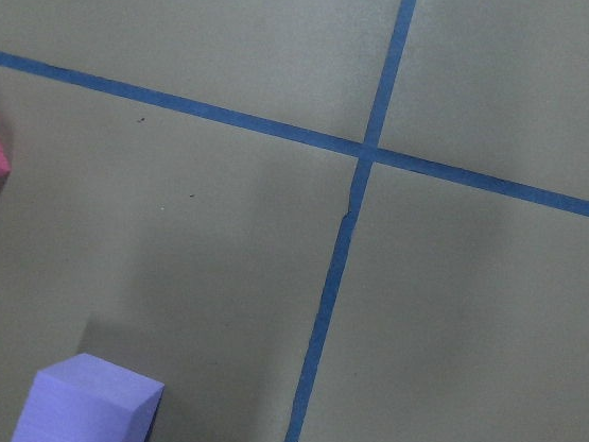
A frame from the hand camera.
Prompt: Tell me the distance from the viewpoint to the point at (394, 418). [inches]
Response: 12.6 inches

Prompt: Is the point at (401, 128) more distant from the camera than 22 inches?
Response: no

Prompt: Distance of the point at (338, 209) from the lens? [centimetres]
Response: 33.3 centimetres

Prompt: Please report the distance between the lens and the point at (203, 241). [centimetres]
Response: 33.6 centimetres

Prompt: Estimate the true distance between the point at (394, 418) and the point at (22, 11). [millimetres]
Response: 385 millimetres

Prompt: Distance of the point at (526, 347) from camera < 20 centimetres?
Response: no

